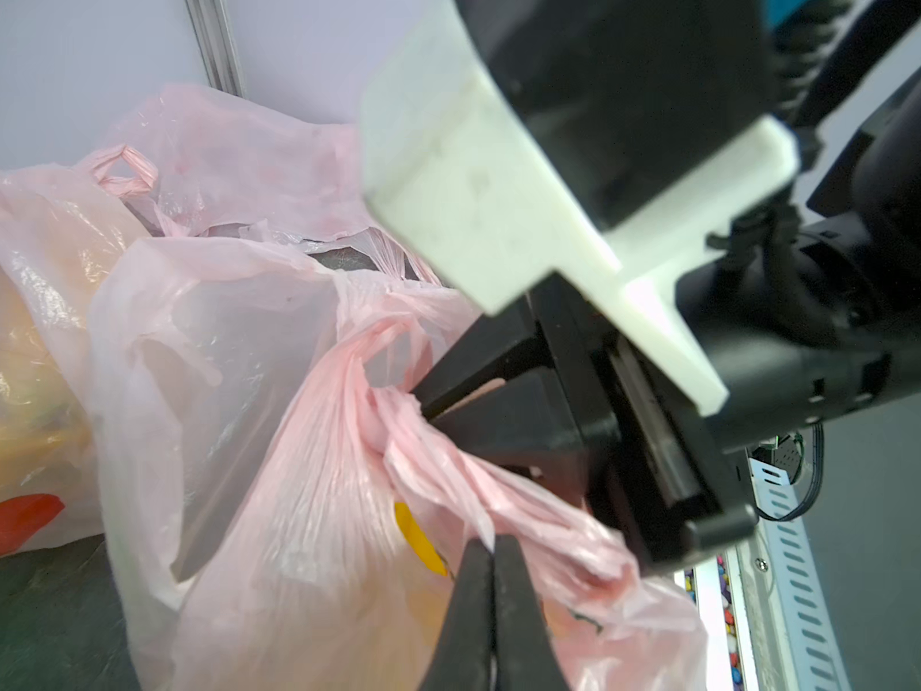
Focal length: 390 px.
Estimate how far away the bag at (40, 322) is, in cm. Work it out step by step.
Real size ~ 21.3 cm
Endpoints: (40, 166), (40, 547)
Size in pixels = 547 - 166 = 381 px
Depth = focal length * real size / size in pixels = 390 * 21.3 / 381 = 21.8 cm
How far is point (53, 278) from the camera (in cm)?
20.9
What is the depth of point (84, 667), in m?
0.216
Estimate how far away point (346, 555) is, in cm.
9.6
